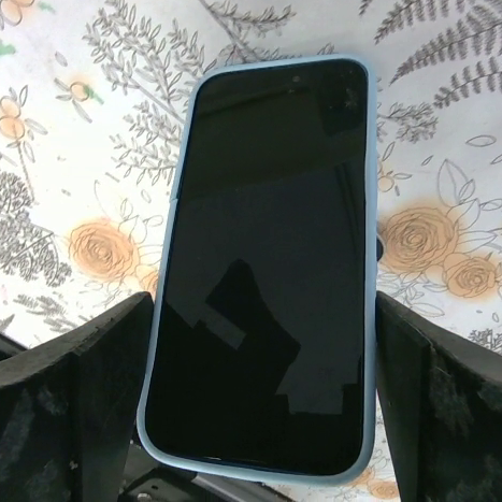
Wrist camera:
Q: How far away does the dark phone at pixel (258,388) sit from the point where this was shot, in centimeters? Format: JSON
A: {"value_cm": 12.5}
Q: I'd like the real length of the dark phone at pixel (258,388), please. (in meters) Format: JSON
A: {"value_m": 0.143}
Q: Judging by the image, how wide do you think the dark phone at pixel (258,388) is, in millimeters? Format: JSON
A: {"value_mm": 68}
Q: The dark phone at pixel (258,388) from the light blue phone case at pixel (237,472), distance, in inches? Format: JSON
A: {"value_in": 0.9}
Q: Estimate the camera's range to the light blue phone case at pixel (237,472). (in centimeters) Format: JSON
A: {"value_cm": 11.9}
